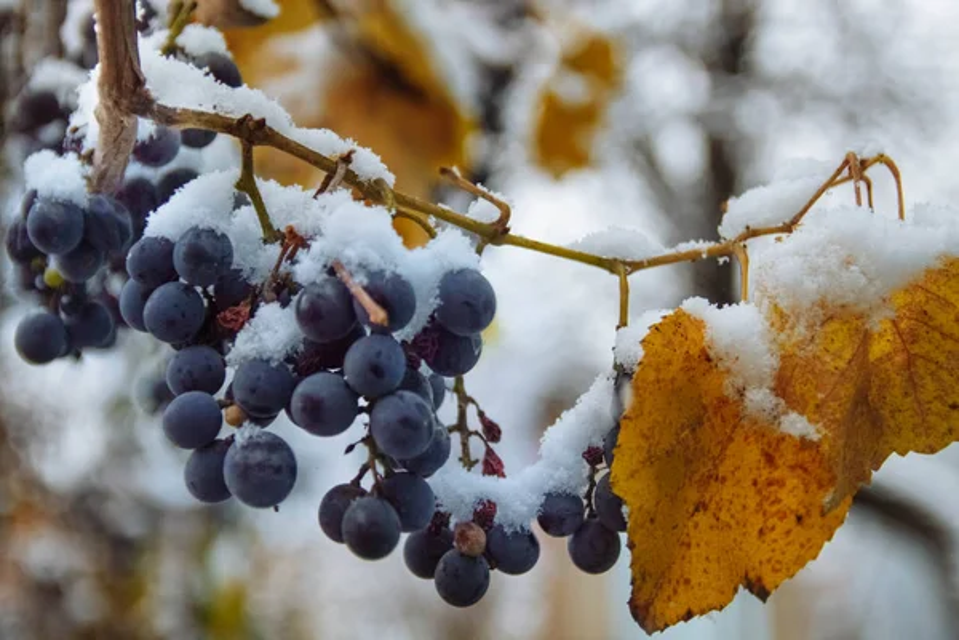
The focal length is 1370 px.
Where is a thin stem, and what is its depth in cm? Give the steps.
Pixel: (256, 196)
Edges: (243, 143), (272, 242)
Size in the image = √((272 - 243)² + (242 - 143)²) = 103 px
Actual size ≈ 2.2 cm
Distance from the camera = focal length × actual size / size in the image = 1370 × 2.2 / 103 = 29.3 cm
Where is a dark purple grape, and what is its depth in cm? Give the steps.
Pixel: (261, 469)
Edges: (261, 429), (261, 508)
Size in the image = 508 - 429 = 79 px
Actual size ≈ 1.6 cm
Distance from the camera = focal length × actual size / size in the image = 1370 × 1.6 / 79 = 27.7 cm
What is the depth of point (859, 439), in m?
0.29
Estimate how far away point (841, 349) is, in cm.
29.7
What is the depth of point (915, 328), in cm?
30.1
